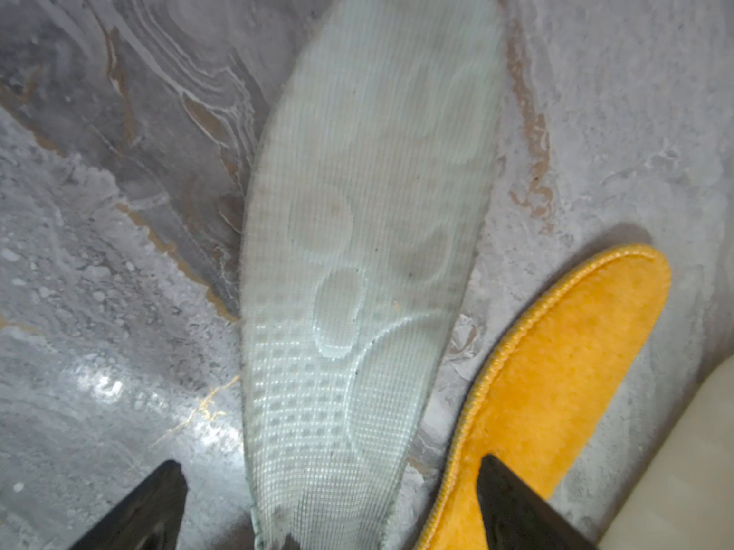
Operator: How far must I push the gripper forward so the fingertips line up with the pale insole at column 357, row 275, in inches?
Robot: 1.8
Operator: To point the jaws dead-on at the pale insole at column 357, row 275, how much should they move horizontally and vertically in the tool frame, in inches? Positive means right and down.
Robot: (0.4, -1.5)
